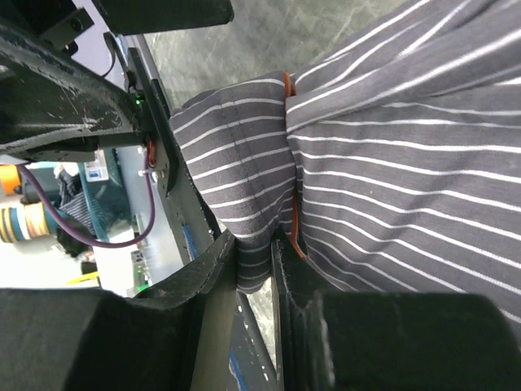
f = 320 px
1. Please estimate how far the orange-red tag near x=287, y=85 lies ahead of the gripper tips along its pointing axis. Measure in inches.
Estimated 1.1 in.
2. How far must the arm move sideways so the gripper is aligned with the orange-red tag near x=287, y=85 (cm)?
From here, 1.3 cm to the right.
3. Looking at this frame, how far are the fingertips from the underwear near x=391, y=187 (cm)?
About 7.0 cm from the underwear near x=391, y=187.
